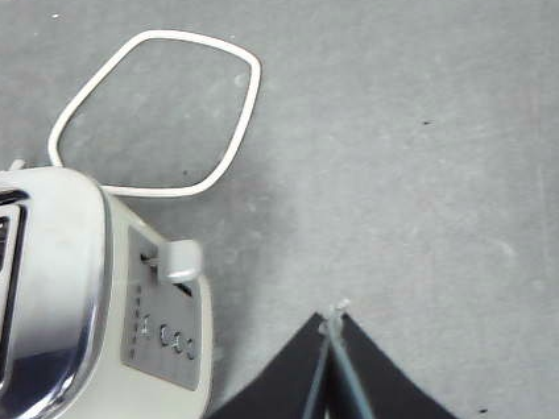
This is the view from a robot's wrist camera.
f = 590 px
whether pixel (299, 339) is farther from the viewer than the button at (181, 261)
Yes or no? no
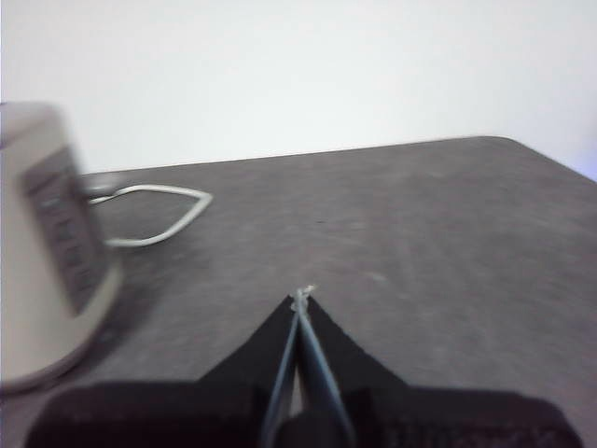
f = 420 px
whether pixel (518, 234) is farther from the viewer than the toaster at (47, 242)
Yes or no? yes
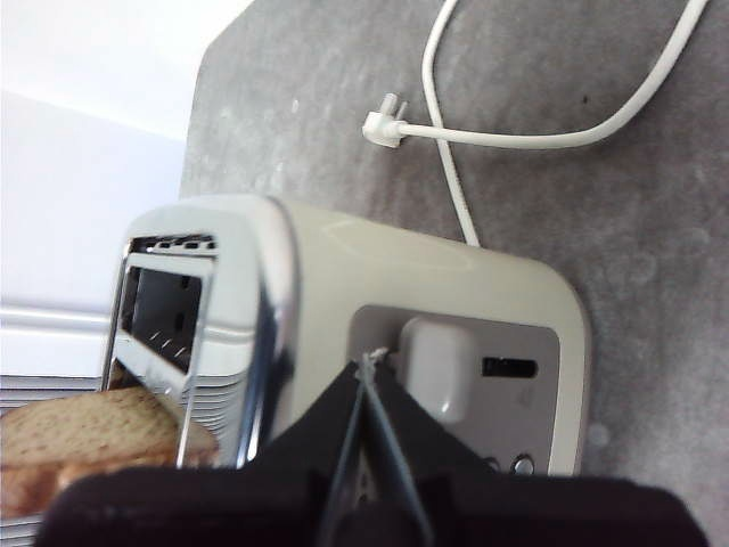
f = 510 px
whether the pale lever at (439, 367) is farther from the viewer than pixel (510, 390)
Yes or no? no
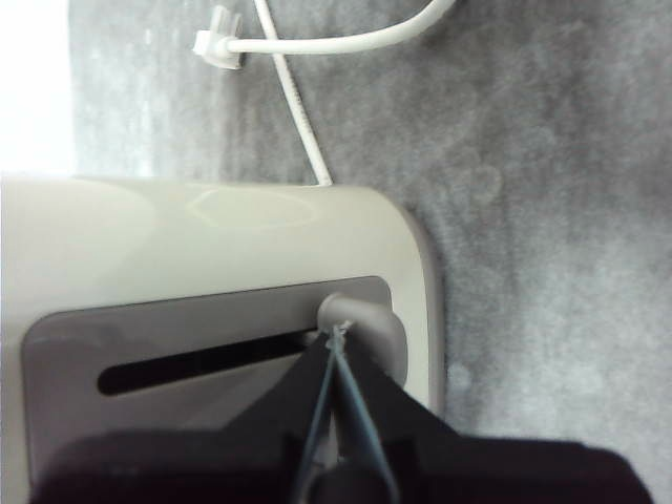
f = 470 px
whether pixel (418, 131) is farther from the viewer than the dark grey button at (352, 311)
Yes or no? yes
